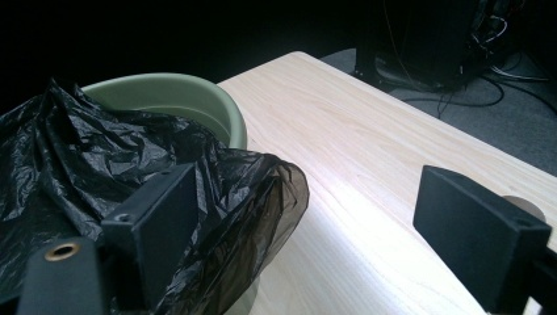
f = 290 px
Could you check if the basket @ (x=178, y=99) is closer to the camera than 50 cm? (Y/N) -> Y.
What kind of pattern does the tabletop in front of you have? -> Pale wood grain
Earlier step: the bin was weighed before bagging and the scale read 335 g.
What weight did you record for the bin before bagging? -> 335 g
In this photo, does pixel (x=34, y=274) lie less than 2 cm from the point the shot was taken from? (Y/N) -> N.
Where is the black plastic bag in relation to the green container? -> The black plastic bag is draped in and over the rim of the green container.
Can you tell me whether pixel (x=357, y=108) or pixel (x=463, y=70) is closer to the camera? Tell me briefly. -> Going with pixel (x=357, y=108).
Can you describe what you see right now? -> A green bin with a black plastic bag draped over it stands on a light wooden table, with dark gripper fingers in the foreground and cables on the floor behind.
